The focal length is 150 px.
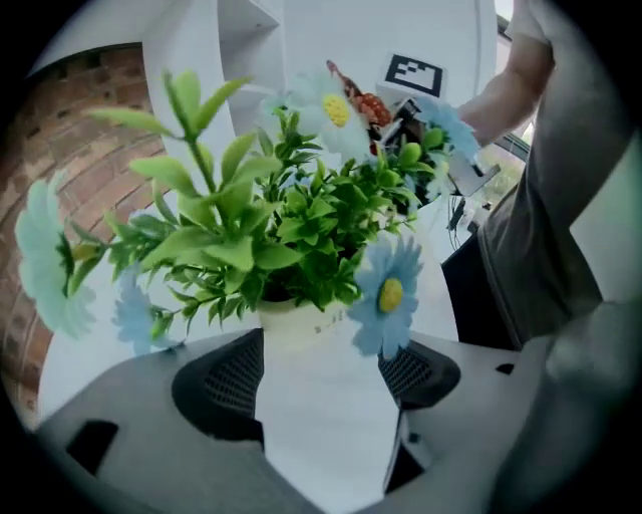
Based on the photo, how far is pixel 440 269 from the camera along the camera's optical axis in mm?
205

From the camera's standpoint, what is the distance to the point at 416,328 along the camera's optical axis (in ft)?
0.487

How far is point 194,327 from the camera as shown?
0.501 feet

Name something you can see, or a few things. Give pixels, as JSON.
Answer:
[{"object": "flower pot", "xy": [296, 322]}]

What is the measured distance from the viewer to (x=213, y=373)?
0.038m

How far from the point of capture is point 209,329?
15.4cm

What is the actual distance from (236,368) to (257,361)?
22 mm

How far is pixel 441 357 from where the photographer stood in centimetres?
4.1

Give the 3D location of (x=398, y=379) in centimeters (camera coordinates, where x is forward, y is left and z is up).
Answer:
(6.1, -4.0, -6.6)

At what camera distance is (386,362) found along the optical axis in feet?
0.240

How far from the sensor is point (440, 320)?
0.500 ft

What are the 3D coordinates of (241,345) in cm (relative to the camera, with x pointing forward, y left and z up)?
(6.1, 3.8, -4.3)
